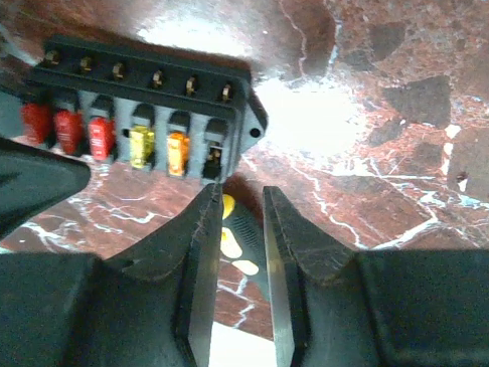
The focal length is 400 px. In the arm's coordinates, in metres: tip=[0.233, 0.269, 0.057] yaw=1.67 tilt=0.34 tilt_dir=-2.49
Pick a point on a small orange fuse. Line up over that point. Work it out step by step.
Small orange fuse: at (178, 140)
Spot straight below the gripper: (248, 135)
Error right in the picture ≈ -0.024 m
Error up in the picture ≈ 0.009 m
Picture right, in the arm's axes = (cos(yaw), sin(yaw)) = (cos(1.67), sin(1.67)) = (-0.099, 0.995)
Picture up, in the arm's axes = (-sin(yaw), cos(yaw)) = (-0.995, -0.099)
Move = error right * picture right + error up * picture up = -0.024 * (-0.099, 0.995) + 0.009 * (-0.995, -0.099) = (-0.007, -0.025) m
Goal = tip + move = (0.233, 0.269) + (-0.007, -0.025) = (0.226, 0.244) m
Length of the move = sqrt((-0.007)^2 + (-0.025)^2) = 0.026 m
Lined up before moving (within 0.02 m)? 0.026 >= 0.02, so no
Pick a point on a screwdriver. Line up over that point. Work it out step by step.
Screwdriver: at (243, 242)
Spot straight below the gripper: (248, 135)
Error right in the picture ≈ 0.000 m
Error up in the picture ≈ -0.056 m
Picture right, in the arm's axes = (cos(yaw), sin(yaw)) = (cos(1.67), sin(1.67)) = (-0.099, 0.995)
Picture up, in the arm's axes = (-sin(yaw), cos(yaw)) = (-0.995, -0.099)
Move = error right * picture right + error up * picture up = 0.000 * (-0.099, 0.995) + (-0.056) * (-0.995, -0.099) = (0.056, 0.006) m
Goal = tip + move = (0.233, 0.269) + (0.056, 0.006) = (0.289, 0.275) m
Length of the move = sqrt(0.056^2 + 0.006^2) = 0.056 m
Lined up before moving (within 0.02 m)? 0.056 >= 0.02, so no
